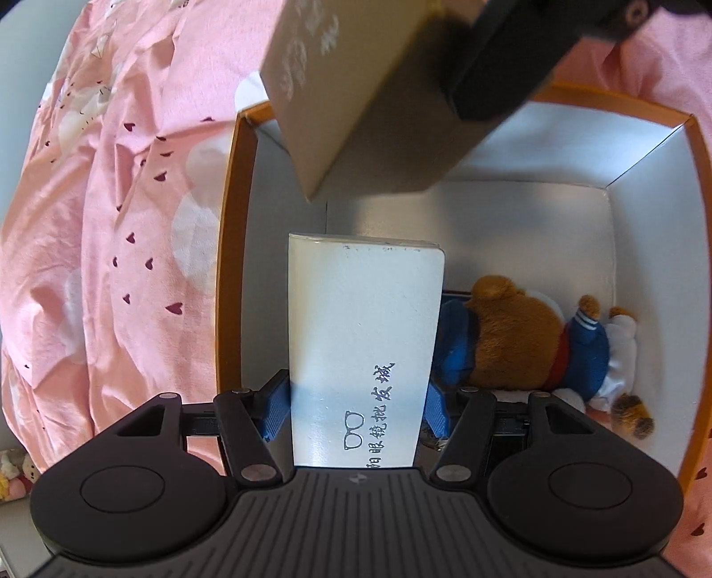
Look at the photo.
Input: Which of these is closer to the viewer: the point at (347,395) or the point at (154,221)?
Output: The point at (347,395)
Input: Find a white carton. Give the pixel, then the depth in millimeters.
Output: (363,338), 106 mm
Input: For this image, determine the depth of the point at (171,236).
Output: About 216 mm
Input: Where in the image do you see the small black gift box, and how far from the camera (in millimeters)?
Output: I can't see the small black gift box here.
